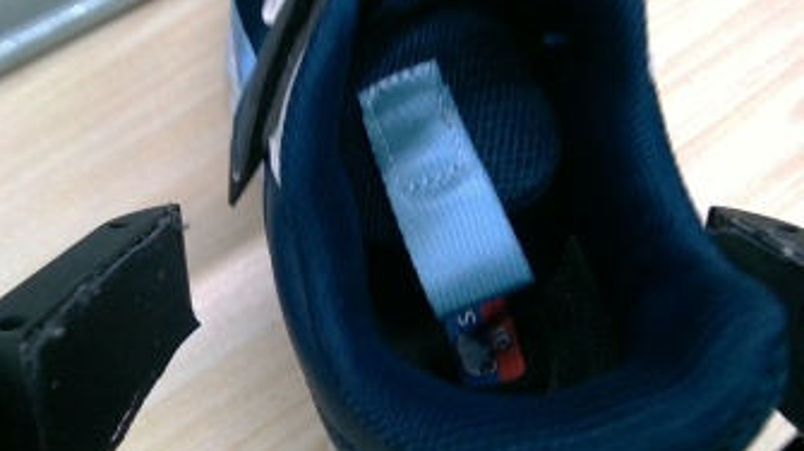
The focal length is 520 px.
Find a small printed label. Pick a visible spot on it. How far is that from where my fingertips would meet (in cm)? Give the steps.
Where the fingertips would meet: pixel (435, 231), depth: about 11.4 cm
Small printed label: pixel (481, 327), depth: about 11.3 cm
Forward = object depth - fingertip depth = 11.3 - 11.4 = -0.1 cm
Right of the fingertips: about 1.0 cm
Down from the fingertips: about 2.1 cm
Distance = sqrt(forward^2 + right^2 + down^2) = sqrt((-0.1)^2 + 1.0^2 + 2.1^2) = 2.3 cm
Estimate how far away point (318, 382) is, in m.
0.073
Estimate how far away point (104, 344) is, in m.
0.069
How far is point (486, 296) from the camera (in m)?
0.098
